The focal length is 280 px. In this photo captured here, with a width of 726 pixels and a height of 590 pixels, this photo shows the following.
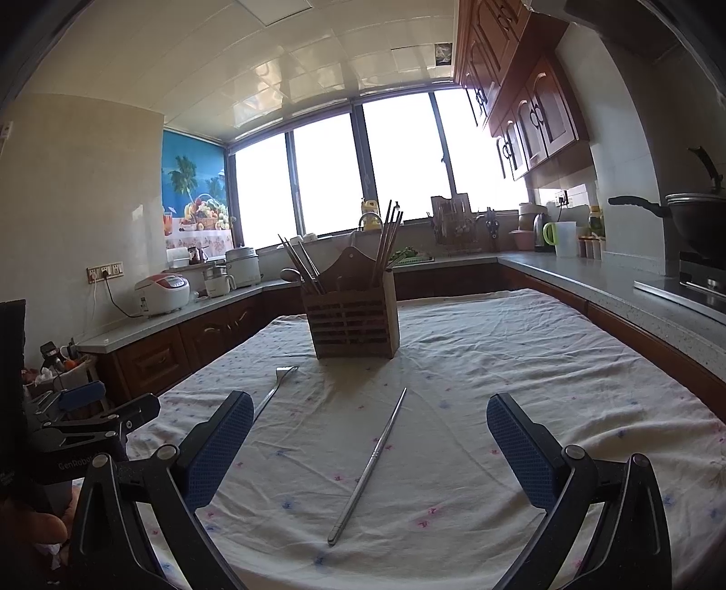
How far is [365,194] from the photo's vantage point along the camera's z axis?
2.119 m

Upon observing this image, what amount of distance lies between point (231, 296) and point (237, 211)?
4.342 ft

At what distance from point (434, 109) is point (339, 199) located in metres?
1.133

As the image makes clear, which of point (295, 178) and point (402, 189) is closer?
point (402, 189)

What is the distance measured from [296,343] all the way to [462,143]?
2.103 meters

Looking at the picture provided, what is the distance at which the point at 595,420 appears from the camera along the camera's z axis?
0.184 meters

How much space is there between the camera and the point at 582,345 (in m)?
0.334

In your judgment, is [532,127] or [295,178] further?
[295,178]

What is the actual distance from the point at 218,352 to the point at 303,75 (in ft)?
6.337

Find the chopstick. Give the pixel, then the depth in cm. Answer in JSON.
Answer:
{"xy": [371, 464], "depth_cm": 21.5}

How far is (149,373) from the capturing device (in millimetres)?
852

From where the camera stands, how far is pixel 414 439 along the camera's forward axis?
0.242 metres

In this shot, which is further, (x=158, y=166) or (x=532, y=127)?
(x=158, y=166)

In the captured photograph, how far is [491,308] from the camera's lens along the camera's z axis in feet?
2.016

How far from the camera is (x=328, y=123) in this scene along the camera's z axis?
2.056m

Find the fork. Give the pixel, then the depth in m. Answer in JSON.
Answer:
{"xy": [277, 387], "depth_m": 0.386}

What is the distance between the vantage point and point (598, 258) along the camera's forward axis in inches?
31.83

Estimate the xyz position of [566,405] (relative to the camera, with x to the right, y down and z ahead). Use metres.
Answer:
(0.206, 0.098, 0.225)

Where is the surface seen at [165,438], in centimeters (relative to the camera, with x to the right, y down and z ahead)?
(-25.9, 16.2, 25.8)
